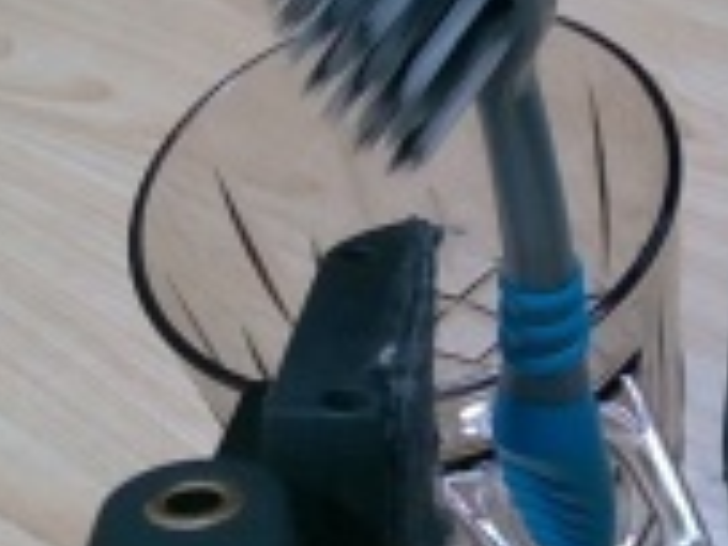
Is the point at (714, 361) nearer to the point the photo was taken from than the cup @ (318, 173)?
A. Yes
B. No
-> B
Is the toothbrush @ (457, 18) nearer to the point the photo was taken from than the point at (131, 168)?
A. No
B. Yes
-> B
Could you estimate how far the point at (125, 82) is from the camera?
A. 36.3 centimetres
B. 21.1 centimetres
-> A
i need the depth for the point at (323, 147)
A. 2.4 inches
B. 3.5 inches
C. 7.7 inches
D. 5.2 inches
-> C
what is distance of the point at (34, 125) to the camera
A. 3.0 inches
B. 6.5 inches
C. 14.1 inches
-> C
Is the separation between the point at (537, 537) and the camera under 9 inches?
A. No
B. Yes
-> B
